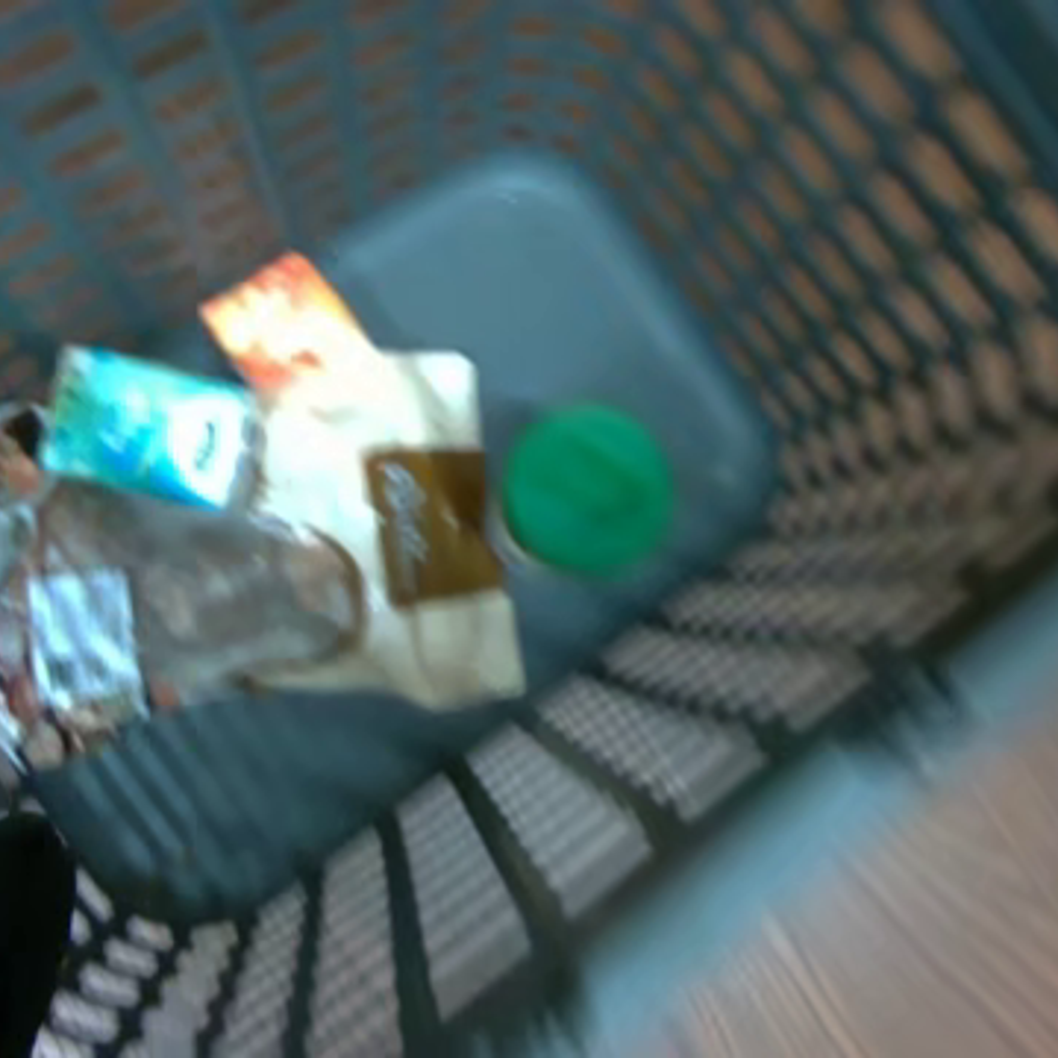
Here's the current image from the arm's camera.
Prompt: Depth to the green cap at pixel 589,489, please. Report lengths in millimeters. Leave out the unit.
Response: 369

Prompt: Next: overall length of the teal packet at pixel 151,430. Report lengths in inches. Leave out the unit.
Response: 3.1

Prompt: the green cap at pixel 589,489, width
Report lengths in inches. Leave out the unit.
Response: 2.6

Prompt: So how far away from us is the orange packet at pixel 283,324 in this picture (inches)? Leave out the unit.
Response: 16.3

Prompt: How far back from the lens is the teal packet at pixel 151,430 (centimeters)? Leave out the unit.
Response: 37.3

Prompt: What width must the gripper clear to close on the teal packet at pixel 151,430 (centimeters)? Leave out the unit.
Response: 5.0

